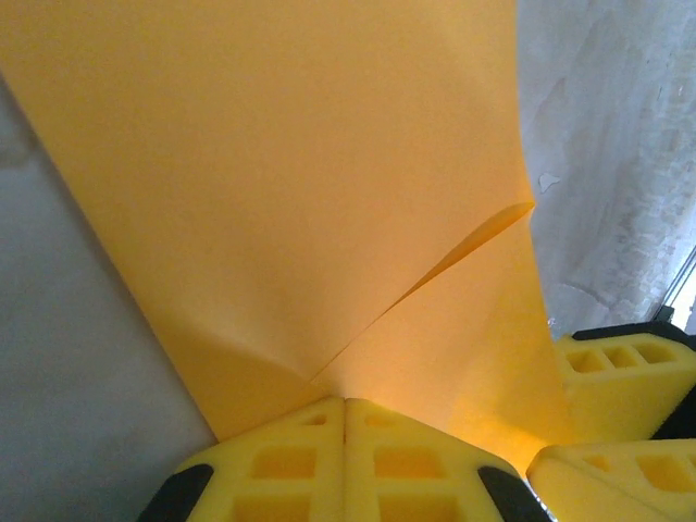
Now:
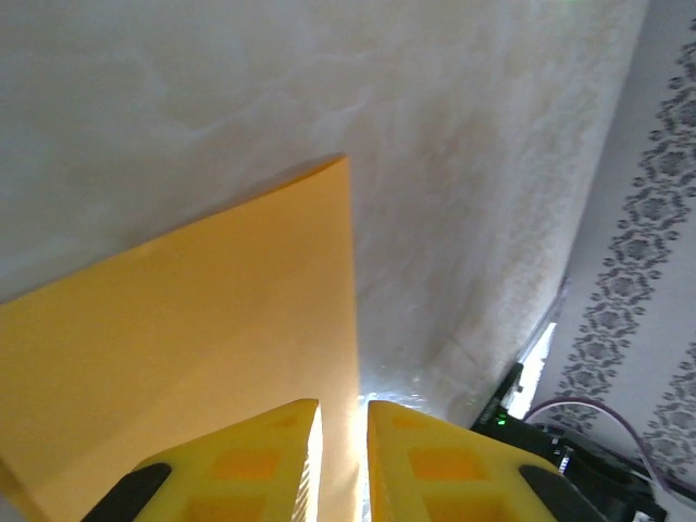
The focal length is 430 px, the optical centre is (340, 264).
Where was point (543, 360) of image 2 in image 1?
[690, 308]
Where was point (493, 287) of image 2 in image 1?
[644, 185]
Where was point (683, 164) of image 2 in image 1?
out of view
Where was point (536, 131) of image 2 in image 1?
out of view
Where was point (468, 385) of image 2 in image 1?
[612, 322]
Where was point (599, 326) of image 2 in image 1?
out of view
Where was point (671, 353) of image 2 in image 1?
out of view
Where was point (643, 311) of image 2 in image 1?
out of view
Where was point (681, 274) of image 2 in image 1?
out of view
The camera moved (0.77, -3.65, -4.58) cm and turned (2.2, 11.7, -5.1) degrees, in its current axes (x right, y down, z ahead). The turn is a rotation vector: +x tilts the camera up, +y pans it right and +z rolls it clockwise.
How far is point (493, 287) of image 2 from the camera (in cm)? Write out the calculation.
Same point in image 1: (644, 185)
Lens distortion: small
Without the rotation = (644, 185) rotated by (-2.2, -11.7, 5.1) degrees = (531, 230)
Shift in y = 230 − 287 = -57 px
Pixels from centre = 230 − 264 = -34 px
Depth = (focal length × move down − pixels from centre × move ahead) / shift = (430 × (-3.65) − (-34) × (-4.58)) / (-57) = (-1569.5 − 155.72) / (-57) = -1725.22 / (-57) = 30.3 cm
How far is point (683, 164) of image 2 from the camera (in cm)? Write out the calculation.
Same point in image 1: out of view, so can't triangulate
Depth ≈ 50.9 cm
